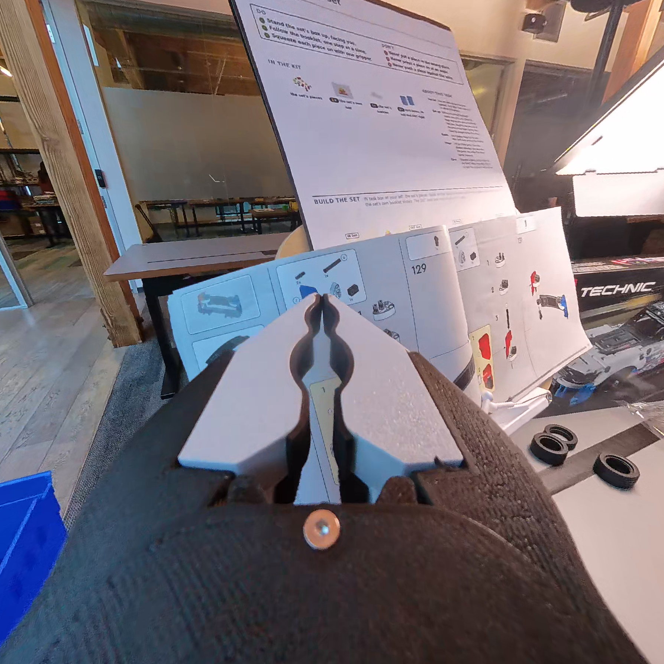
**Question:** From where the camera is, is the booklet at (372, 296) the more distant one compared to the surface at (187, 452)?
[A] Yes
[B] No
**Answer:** [A]

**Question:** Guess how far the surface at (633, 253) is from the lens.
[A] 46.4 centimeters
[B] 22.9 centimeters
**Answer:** [A]

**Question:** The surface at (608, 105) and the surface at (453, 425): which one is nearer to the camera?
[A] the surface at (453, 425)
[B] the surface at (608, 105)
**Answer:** [A]

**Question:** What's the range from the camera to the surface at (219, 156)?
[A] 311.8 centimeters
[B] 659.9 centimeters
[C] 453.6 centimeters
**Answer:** [A]

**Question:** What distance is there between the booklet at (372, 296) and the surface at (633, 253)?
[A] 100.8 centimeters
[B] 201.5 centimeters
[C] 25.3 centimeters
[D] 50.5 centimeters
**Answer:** [D]

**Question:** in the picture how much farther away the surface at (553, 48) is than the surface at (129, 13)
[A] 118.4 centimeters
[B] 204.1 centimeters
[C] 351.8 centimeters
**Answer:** [A]

